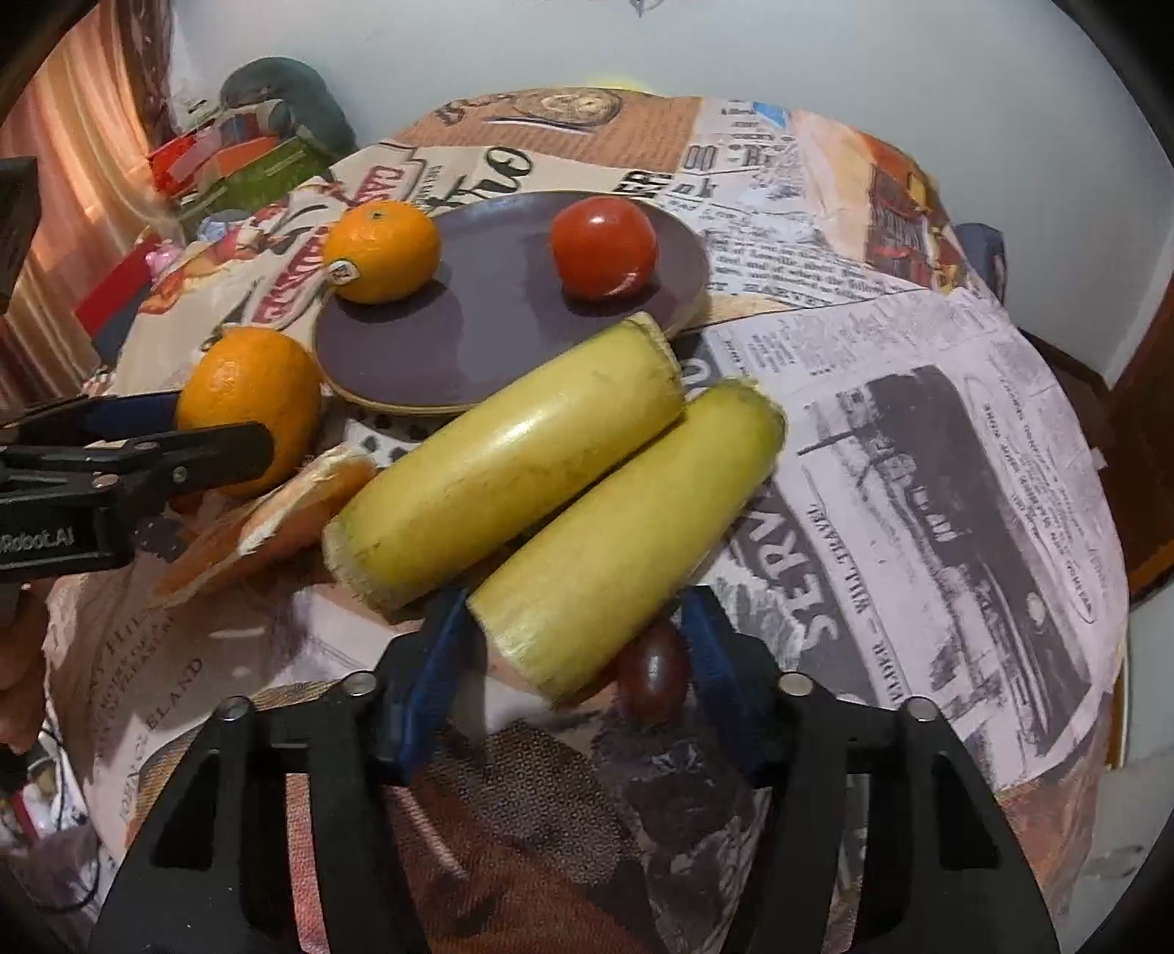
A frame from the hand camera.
If this photo were rotated 90 degrees clockwise, would the red fruit @ column 601, row 240 end up above or below the orange @ column 381, row 253?

Below

Someone sees this photo directly on a screen. Which half, right or left, should they look at to find the orange @ column 381, row 253?

Left

